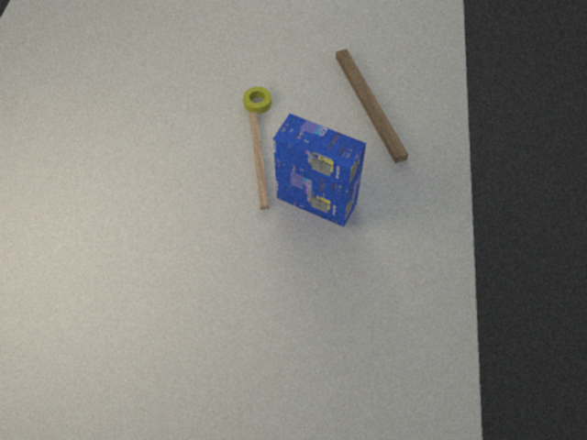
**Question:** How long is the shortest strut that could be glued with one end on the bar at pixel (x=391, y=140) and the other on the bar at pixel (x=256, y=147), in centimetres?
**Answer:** about 20.6 cm

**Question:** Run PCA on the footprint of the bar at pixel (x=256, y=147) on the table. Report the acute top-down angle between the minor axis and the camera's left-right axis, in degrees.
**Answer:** about 6°

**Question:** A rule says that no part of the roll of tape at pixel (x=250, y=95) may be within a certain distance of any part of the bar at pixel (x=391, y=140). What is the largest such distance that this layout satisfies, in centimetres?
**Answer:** about 16.6 cm

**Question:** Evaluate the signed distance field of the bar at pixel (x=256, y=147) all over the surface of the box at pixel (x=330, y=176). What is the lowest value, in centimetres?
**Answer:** about 1.6 cm

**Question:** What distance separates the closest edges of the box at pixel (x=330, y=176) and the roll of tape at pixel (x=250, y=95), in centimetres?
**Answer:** about 16.2 cm

